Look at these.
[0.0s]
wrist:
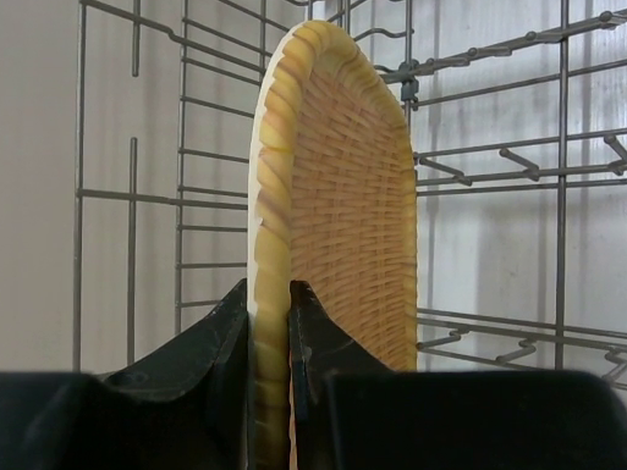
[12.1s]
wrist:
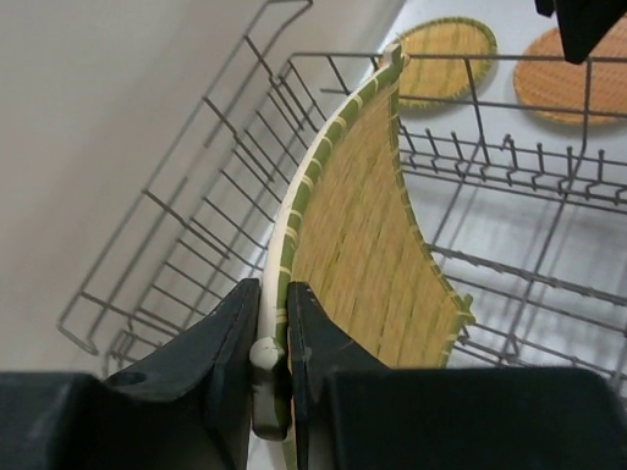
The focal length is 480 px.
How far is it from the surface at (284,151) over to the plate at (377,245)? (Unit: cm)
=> 42.0 cm
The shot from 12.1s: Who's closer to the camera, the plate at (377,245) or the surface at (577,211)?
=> The plate at (377,245)
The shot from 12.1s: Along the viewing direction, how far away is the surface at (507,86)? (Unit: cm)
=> 64.6 cm
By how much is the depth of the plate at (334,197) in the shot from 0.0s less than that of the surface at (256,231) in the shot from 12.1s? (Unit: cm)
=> 44.6 cm
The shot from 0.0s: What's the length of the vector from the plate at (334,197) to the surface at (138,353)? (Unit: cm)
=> 21.0 cm
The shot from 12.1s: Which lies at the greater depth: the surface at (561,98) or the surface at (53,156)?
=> The surface at (561,98)
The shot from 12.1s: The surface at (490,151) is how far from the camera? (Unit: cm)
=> 60.7 cm
